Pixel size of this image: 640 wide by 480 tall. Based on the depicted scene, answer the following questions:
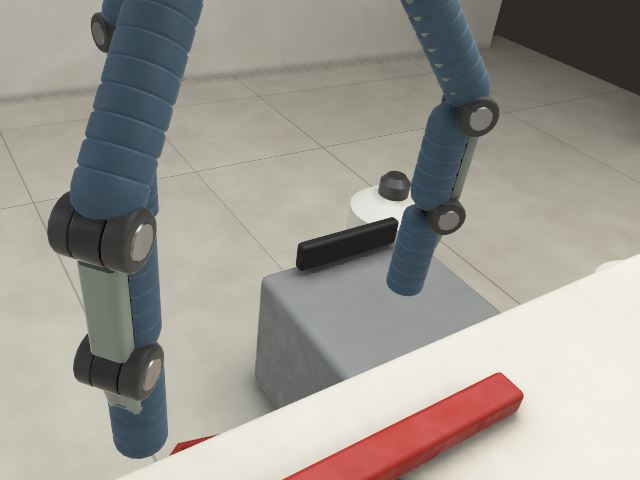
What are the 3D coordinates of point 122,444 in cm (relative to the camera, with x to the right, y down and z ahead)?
(-5.7, 5.9, 17.4)

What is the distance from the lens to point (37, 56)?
2700mm

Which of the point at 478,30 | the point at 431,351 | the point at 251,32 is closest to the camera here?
the point at 431,351

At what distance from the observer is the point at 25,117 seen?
261.4 centimetres

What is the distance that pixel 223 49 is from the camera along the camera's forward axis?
10.415 feet

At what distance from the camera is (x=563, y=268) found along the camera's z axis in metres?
2.134

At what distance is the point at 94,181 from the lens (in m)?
0.122

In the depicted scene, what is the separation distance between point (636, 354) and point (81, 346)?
561mm

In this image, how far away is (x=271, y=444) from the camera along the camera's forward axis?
448 mm

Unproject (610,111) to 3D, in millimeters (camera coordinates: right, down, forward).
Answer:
(1666, -737, 3488)

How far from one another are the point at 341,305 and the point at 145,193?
120.3cm

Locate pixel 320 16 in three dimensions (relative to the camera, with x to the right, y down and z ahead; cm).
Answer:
(0.3, -124.6, 338.9)

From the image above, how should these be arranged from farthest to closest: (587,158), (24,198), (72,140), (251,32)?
(251,32) → (587,158) → (72,140) → (24,198)

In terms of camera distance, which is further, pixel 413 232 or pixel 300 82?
pixel 300 82

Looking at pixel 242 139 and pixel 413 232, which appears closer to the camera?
pixel 413 232

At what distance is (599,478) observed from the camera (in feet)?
1.496

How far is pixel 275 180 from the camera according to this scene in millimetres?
2412

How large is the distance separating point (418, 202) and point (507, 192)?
2.441 metres

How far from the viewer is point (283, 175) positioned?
245.2 centimetres

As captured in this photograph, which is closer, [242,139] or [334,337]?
[334,337]

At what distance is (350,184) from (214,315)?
3.080 ft

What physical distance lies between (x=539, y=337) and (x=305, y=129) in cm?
234.9

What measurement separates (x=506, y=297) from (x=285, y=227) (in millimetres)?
782
